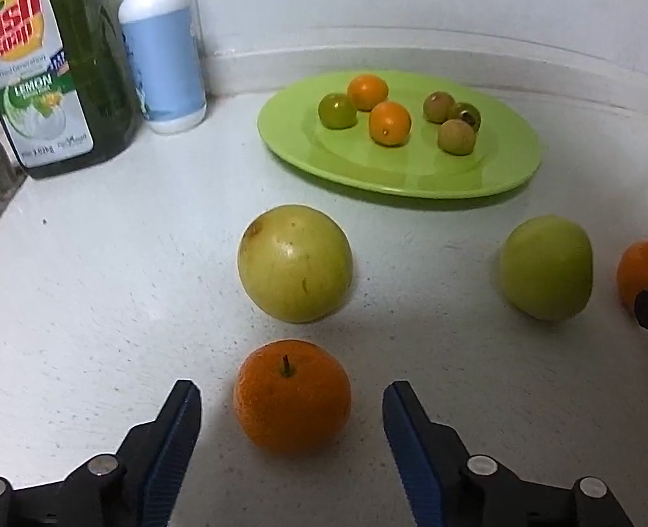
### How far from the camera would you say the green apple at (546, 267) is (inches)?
5.9 in.

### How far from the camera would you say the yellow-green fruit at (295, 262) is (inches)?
5.9 in.

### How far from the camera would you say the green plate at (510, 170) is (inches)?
9.6 in.

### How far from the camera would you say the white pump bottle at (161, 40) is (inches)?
10.2 in.

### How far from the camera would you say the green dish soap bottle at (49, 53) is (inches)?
8.3 in.

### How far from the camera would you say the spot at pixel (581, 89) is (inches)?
16.2 in.

